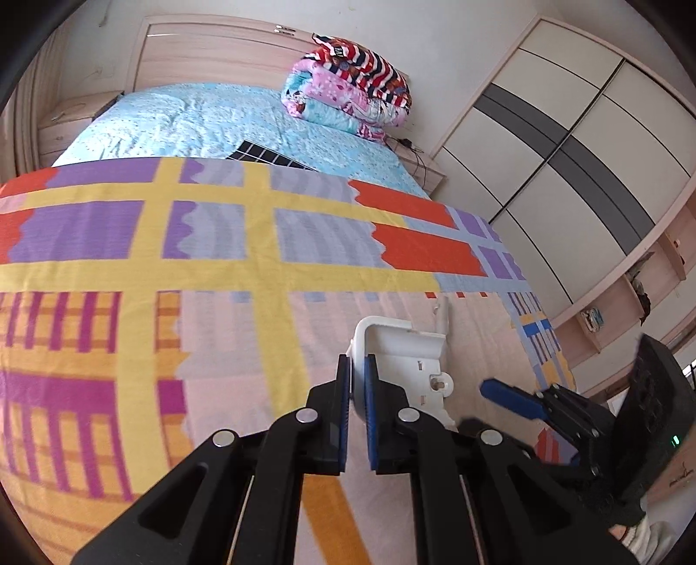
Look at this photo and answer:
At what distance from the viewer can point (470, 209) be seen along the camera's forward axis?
1.759 meters

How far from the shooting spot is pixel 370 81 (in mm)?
1008

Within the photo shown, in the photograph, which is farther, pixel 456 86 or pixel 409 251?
pixel 456 86

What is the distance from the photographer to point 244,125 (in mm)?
796

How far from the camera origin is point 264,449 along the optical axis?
0.060 meters

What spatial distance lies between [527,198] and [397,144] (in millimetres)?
953

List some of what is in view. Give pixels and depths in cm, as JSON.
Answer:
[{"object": "white plastic housing", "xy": [404, 361], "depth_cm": 13.8}]

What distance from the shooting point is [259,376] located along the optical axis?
132mm

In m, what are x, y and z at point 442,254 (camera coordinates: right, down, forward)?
(0.101, -0.048, 0.293)

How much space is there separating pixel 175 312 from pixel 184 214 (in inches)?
3.23

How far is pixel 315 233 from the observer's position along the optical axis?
21.3 cm

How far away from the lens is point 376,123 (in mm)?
1216

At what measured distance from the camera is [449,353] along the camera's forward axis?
0.692 ft

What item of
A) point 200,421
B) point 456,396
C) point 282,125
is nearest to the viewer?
point 200,421

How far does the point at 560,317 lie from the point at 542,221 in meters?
0.610

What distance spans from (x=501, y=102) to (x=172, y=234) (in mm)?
2247

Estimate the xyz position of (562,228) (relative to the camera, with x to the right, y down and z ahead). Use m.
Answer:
(1.262, -0.416, 1.220)

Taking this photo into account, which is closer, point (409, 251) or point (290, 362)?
point (290, 362)
